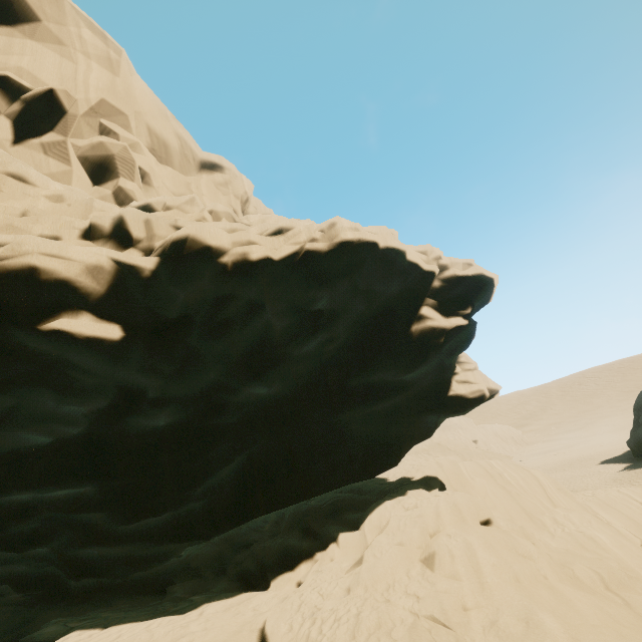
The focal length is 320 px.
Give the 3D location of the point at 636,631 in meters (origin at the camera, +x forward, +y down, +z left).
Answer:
(5.25, 5.08, -5.16)

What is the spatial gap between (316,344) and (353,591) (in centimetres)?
611

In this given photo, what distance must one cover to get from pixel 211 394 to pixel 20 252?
17.8ft

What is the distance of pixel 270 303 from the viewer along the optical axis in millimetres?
8719

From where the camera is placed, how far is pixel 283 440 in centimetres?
1123

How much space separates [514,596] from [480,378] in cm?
907

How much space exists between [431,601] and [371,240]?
784cm

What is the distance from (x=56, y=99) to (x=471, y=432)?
9038 cm

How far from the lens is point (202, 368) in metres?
8.82

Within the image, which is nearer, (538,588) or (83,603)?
(538,588)

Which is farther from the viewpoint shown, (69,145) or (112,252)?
(69,145)

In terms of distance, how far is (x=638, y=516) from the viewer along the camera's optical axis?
16.8 m

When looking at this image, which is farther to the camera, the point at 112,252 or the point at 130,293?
the point at 130,293

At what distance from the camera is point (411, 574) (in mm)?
6812

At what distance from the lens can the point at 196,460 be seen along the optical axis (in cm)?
900

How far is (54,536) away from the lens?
8664 mm

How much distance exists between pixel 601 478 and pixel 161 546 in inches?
1527

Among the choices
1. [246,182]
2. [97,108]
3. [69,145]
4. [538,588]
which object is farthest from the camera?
[246,182]

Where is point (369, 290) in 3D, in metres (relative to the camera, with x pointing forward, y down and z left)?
(9.91, -0.94, -1.50)

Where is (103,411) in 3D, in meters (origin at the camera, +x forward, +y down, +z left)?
(7.70, 2.18, 5.21)

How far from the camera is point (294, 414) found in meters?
11.0

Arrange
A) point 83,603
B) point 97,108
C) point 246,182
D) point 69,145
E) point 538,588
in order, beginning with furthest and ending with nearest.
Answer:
1. point 246,182
2. point 97,108
3. point 69,145
4. point 83,603
5. point 538,588

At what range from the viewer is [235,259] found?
24.8ft
